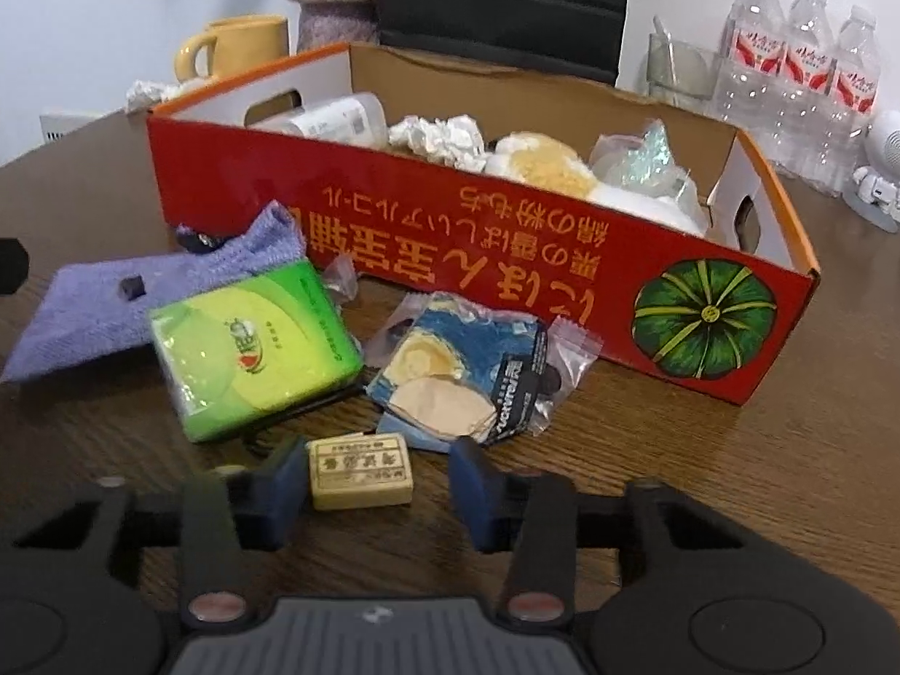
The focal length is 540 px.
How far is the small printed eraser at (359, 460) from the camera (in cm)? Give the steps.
Physical size ≈ 2.3 cm
Edges: (357, 435), (363, 507)
Apparent size = √((363 - 357)² + (507 - 435)²) = 72 px
Depth = focal length · physical size / apparent size = 540 · 2.3 / 72 = 17.2 cm
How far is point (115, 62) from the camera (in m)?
0.898
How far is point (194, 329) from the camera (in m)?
0.180
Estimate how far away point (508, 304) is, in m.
0.228
